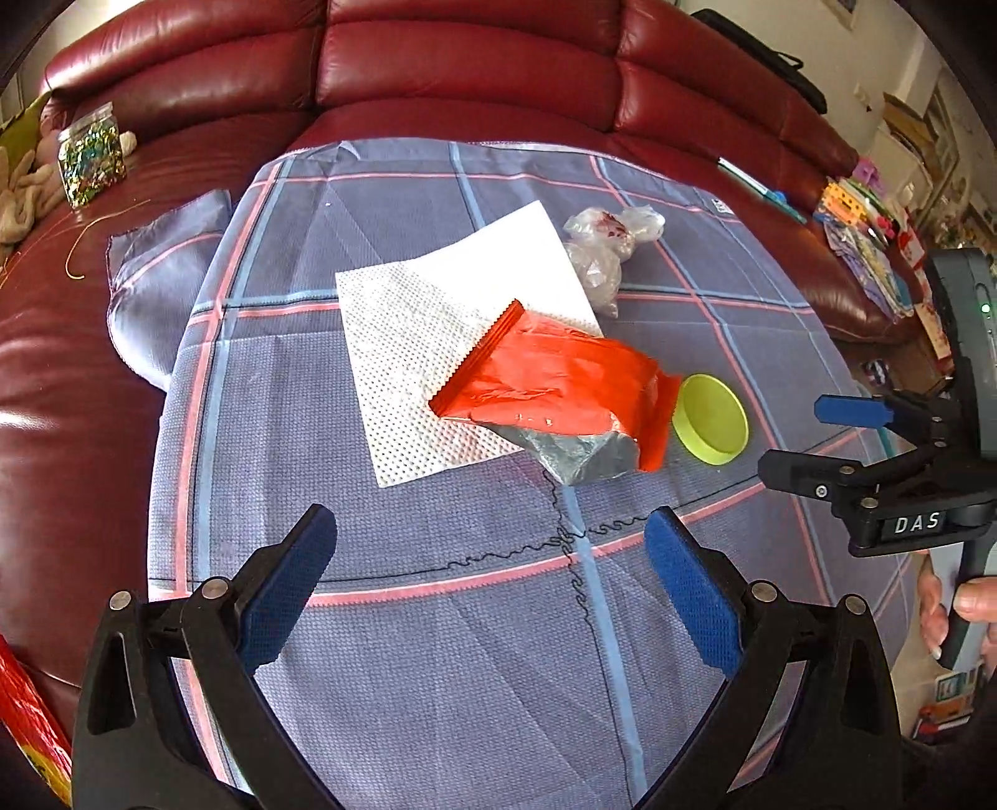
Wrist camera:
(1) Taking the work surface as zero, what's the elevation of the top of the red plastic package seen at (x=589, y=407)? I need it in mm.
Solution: 40
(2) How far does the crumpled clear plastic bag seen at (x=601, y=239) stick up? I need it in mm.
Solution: 36
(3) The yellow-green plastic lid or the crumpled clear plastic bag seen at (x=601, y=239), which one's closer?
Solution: yellow-green plastic lid
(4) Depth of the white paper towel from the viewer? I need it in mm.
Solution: 196
